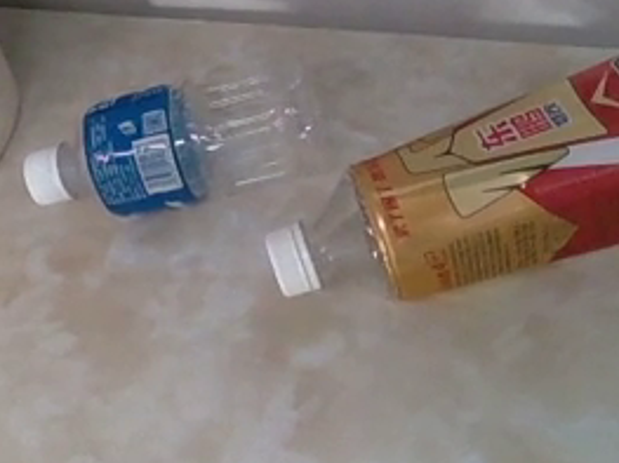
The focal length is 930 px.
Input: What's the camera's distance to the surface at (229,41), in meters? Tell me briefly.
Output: The estimated depth of the surface at (229,41) from the camera is 0.59m.
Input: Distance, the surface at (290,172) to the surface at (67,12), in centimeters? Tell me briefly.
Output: The real-world distance between the surface at (290,172) and the surface at (67,12) is approximately 27cm.
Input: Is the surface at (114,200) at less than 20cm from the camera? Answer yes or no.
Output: No.
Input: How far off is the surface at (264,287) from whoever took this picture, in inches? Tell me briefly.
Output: The surface at (264,287) sits 18in from the camera.
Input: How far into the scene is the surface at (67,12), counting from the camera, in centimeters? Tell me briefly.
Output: In this image, the depth of the surface at (67,12) is roughly 67cm.
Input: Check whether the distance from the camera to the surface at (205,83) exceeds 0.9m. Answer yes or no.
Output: No.
